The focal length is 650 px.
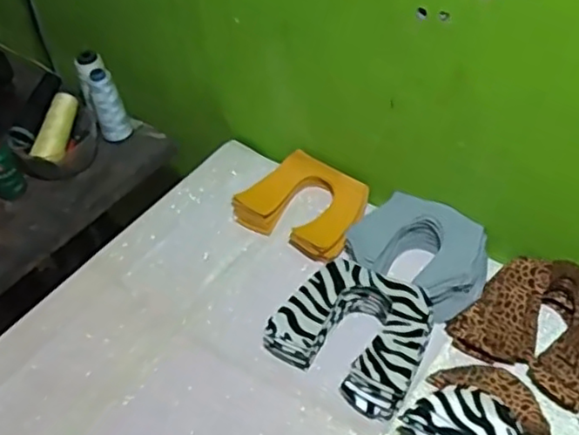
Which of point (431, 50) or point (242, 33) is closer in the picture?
point (431, 50)

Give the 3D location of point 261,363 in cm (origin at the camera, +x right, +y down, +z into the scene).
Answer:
(-3.0, 15.9, 71.1)

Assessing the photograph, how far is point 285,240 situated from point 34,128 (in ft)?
1.32

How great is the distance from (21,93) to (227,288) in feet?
1.69

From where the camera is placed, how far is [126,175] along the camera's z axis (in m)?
0.94

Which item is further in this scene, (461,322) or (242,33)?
(242,33)

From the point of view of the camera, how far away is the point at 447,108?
67.0cm

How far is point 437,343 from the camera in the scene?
27.64 inches

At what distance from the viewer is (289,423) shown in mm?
659

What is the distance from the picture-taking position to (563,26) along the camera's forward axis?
572 millimetres

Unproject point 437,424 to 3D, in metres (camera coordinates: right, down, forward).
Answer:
(0.135, 0.189, 0.590)

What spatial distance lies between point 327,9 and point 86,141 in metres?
0.44

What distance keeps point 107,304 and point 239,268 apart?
16.2 centimetres

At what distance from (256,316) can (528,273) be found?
31.1 cm

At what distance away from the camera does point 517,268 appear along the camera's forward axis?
72.7 cm

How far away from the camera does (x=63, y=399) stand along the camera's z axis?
2.307 feet

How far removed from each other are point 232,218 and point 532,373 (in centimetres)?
40.3

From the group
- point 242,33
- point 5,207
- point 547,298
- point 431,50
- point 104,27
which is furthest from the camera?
point 104,27

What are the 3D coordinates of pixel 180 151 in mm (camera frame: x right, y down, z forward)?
(-165, -100, 982)

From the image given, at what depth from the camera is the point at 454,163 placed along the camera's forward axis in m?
0.70

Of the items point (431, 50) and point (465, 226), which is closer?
point (431, 50)

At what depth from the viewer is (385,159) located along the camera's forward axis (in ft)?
2.55

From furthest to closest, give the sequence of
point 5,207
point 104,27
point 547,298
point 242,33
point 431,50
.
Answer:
point 104,27 → point 5,207 → point 242,33 → point 547,298 → point 431,50
